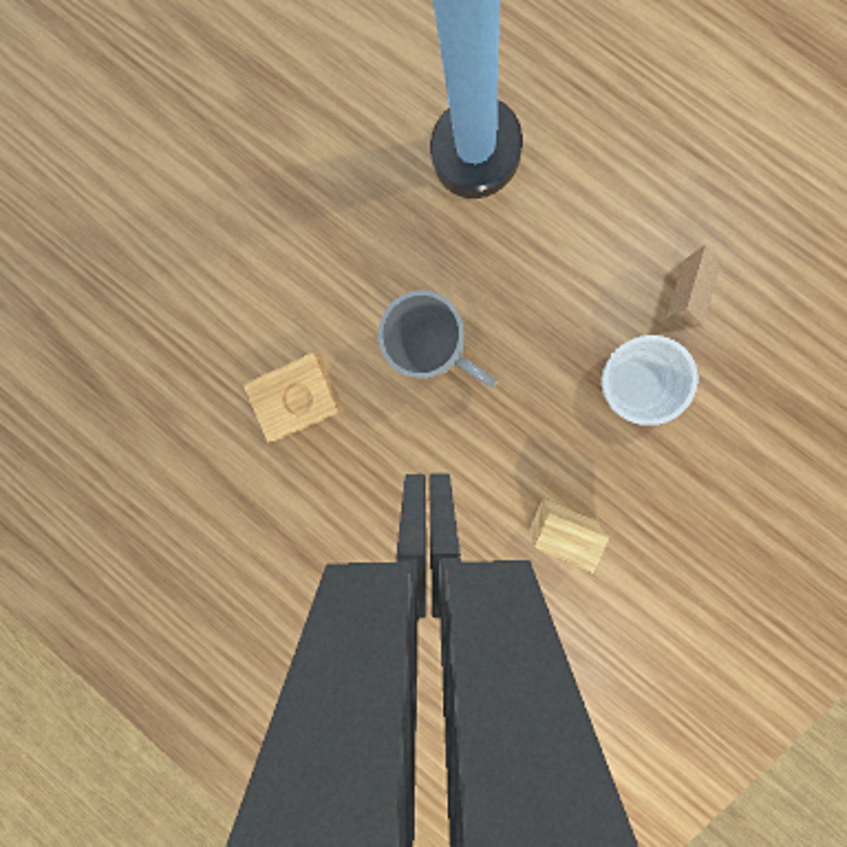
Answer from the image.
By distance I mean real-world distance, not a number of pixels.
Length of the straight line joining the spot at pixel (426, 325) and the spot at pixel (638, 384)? 220 mm
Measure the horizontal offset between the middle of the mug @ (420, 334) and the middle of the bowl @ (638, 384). 207 mm
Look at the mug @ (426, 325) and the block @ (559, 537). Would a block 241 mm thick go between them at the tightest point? no
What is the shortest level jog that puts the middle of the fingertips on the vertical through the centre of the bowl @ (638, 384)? 164 mm
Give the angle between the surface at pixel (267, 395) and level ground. 0 deg
